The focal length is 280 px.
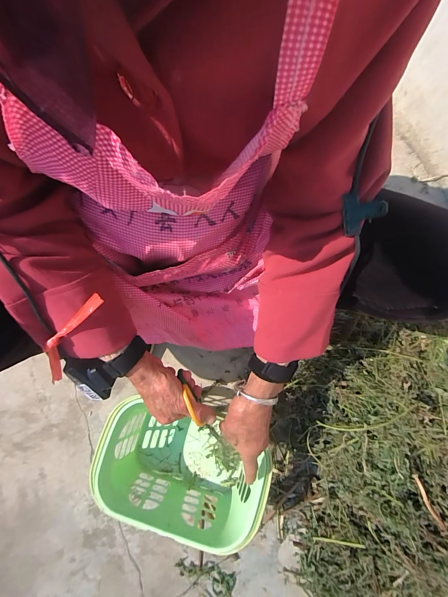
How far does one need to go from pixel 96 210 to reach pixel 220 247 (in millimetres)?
154

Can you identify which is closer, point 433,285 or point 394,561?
point 433,285

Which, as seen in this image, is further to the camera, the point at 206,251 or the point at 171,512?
the point at 171,512

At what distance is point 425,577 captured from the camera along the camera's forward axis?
19.87 inches

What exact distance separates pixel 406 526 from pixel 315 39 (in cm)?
69.6

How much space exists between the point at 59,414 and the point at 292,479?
20.73 inches

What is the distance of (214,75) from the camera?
15.6 cm

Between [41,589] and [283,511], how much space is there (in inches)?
20.08

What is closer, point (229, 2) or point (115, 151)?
point (229, 2)

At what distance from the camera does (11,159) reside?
8.70 inches

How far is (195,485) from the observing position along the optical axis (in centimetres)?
57.5

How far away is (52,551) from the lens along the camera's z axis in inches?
22.29

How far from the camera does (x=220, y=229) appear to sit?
1.149ft

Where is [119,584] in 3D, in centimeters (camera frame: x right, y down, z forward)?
(-21.1, 57.7, 55.8)

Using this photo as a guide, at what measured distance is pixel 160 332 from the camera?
508 millimetres

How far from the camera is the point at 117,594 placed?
1.819 ft

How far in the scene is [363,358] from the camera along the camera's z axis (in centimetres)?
56.3

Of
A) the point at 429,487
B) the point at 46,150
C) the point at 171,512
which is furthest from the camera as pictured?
the point at 429,487

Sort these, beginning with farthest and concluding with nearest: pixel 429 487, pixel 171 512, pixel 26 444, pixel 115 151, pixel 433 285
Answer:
pixel 26 444
pixel 429 487
pixel 171 512
pixel 433 285
pixel 115 151

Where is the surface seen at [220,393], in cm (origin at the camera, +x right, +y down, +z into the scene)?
(-0.8, 21.6, 63.1)

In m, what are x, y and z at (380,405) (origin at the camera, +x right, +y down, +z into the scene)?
(0.282, 0.193, 0.500)

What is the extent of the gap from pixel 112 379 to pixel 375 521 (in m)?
0.589

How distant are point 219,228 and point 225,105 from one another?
7.11 inches
